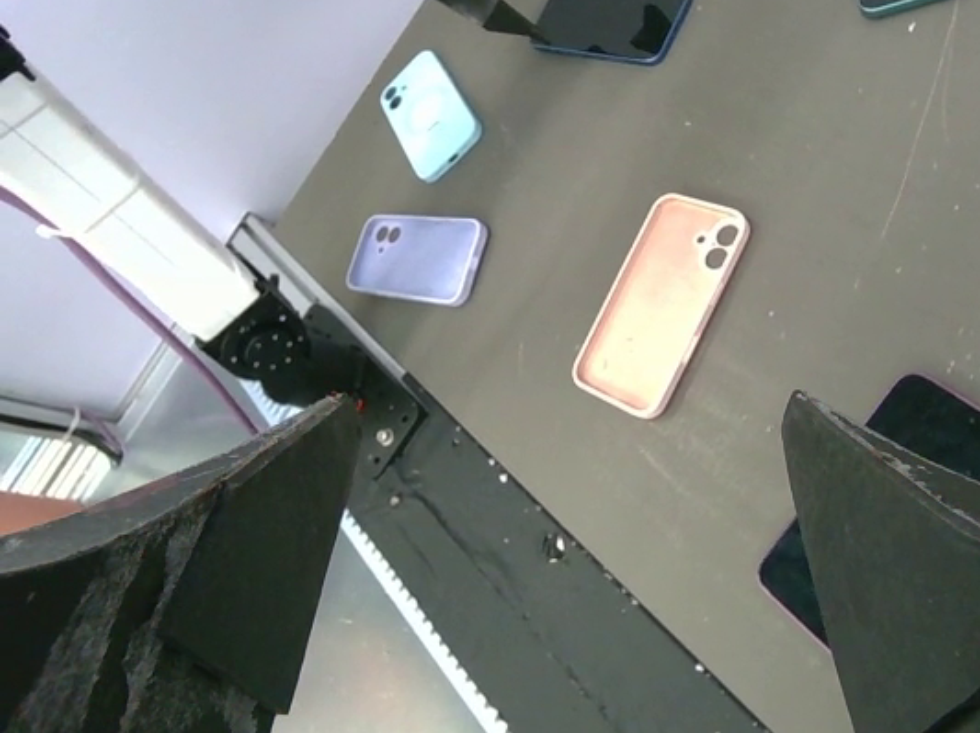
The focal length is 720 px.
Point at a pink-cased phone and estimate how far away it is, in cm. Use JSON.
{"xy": [688, 247], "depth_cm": 49.8}
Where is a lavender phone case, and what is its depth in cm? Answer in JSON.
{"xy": [423, 259], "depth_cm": 63.2}
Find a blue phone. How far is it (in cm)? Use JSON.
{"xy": [594, 21], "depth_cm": 61.5}
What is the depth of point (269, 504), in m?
0.107
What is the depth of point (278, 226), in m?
0.783
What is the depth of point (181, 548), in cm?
8.3
